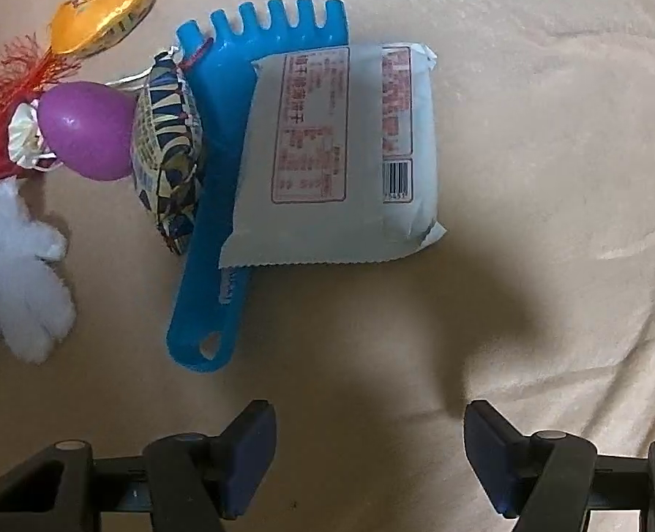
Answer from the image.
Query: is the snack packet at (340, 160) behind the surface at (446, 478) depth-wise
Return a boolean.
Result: true
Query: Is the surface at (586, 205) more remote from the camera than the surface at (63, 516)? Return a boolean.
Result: true
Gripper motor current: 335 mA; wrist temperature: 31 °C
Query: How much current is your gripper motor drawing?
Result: Your gripper motor is drawing 335 mA.
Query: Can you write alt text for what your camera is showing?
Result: A white packet with red print lies across a blue toy rake, beside a purple egg-shaped item and other small things on brown paper.
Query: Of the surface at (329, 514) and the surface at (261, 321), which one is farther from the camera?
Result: surface at (261, 321)
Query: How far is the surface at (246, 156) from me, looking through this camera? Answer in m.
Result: 0.220
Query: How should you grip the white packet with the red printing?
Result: Gently, by its sides, without tearing the wrapper.
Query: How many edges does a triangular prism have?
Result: A triangular prism has nine edges.
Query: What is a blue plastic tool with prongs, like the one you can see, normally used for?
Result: It's a toy rake, normally used for raking sand or loose soil.
